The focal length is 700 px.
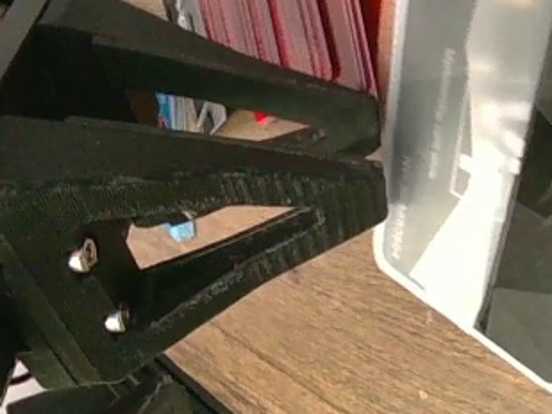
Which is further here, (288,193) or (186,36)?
(186,36)

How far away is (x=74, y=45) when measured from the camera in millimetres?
161

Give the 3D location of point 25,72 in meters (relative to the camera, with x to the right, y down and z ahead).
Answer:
(-0.052, -0.029, 0.154)

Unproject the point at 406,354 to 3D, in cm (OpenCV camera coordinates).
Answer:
(3.7, 4.2, 19.7)

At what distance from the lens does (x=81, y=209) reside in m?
0.133

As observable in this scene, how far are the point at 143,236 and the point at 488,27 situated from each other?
29.4 cm

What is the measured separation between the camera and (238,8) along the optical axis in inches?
8.34

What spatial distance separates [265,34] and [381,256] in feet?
0.244

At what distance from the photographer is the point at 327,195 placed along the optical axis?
5.78 inches

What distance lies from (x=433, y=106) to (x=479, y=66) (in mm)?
16

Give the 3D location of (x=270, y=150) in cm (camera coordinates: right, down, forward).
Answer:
(-0.1, -1.2, 14.4)

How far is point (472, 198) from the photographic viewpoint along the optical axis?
136 millimetres

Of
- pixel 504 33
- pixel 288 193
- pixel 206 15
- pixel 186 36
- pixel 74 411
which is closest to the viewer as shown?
pixel 504 33

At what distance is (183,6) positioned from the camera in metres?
0.260

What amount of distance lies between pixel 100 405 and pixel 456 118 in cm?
42.2

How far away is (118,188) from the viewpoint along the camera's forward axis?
0.132 m

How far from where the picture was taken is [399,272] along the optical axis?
0.541ft

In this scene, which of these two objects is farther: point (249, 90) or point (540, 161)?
point (249, 90)

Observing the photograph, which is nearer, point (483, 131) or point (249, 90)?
point (483, 131)

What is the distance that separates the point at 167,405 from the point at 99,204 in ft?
0.165

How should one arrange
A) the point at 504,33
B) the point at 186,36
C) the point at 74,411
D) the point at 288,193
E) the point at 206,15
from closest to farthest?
1. the point at 504,33
2. the point at 288,193
3. the point at 186,36
4. the point at 206,15
5. the point at 74,411

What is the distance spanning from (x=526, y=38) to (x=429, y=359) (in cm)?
10.2

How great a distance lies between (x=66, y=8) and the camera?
0.163m
